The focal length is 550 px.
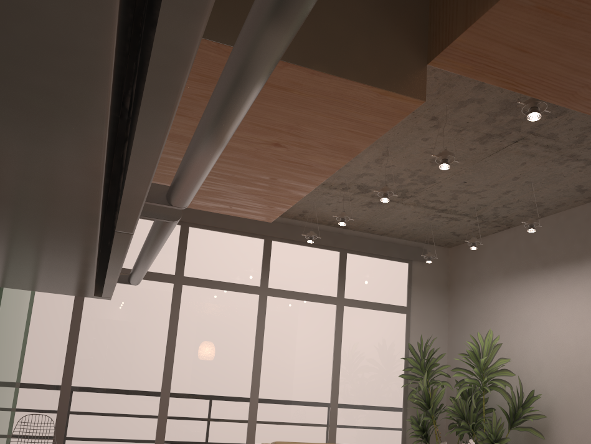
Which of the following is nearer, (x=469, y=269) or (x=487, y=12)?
(x=487, y=12)

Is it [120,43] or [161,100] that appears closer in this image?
[161,100]

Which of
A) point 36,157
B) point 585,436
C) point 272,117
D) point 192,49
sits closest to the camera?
point 192,49

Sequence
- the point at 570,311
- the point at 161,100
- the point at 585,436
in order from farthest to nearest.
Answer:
the point at 570,311 → the point at 585,436 → the point at 161,100

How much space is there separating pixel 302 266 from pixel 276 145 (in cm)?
398

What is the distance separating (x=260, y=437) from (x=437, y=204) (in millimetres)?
3297

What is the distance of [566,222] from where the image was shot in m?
5.82

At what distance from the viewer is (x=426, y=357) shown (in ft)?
23.4

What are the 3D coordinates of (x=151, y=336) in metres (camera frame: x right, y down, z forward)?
(-1.60, 1.26, 5.99)

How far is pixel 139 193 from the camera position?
427 mm

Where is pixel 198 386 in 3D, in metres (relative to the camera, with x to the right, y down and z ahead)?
(-1.09, 1.85, 6.03)

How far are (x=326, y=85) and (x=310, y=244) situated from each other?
4.65 metres

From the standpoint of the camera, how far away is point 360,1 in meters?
2.42

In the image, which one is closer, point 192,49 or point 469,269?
point 192,49

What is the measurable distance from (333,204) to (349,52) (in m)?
3.97

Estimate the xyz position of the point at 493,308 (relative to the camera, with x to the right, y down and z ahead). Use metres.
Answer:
(2.40, 1.04, 6.60)

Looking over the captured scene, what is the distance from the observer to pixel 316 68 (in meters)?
2.27

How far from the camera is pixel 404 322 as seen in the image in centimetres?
715

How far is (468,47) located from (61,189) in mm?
2207

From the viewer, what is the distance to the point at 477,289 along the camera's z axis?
273 inches

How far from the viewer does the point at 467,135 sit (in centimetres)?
440

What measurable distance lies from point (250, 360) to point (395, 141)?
3.14 metres

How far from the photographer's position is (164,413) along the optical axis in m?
5.83
